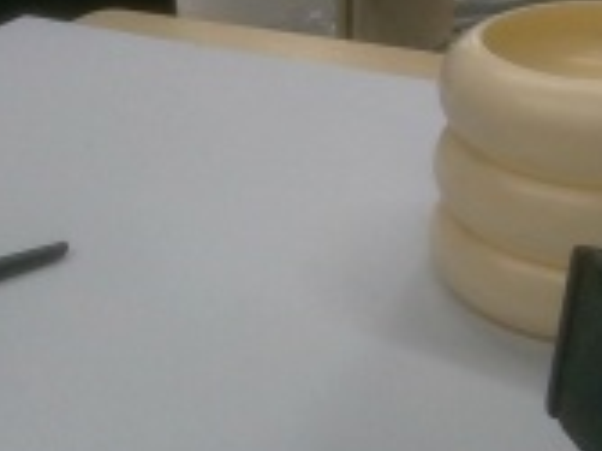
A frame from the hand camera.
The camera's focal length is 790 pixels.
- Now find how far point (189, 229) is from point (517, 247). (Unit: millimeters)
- 142 millimetres
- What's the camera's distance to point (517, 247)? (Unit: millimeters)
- 294 millimetres
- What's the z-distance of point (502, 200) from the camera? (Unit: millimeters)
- 287 millimetres
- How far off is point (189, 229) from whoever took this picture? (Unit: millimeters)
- 357 millimetres
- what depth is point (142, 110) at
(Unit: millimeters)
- 457 millimetres
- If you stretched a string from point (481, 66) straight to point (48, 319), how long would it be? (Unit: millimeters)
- 187 millimetres
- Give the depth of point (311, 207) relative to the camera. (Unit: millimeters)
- 369 millimetres
